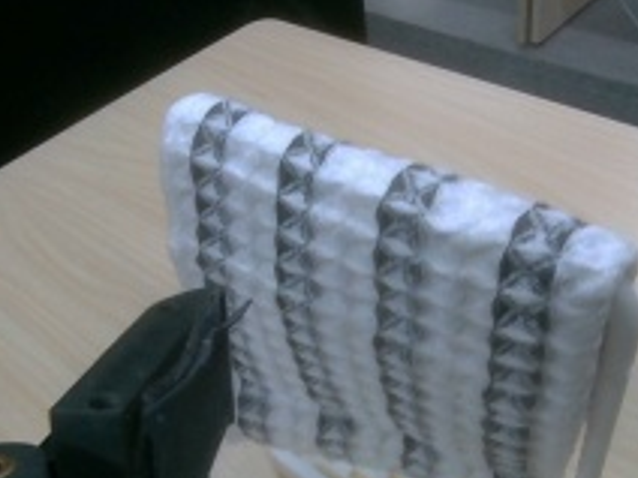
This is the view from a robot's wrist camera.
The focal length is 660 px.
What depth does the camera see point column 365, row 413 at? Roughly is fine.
~23cm

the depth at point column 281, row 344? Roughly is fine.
~22cm

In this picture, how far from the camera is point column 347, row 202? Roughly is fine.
~17cm

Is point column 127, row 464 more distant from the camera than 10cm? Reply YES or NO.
NO

